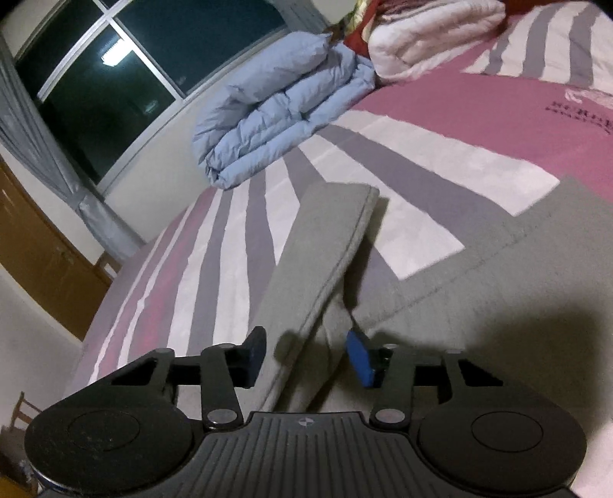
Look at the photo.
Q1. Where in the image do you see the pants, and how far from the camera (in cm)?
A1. (517, 287), 14.2 centimetres

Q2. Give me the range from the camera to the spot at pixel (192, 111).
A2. Somewhere near 138.9 centimetres.

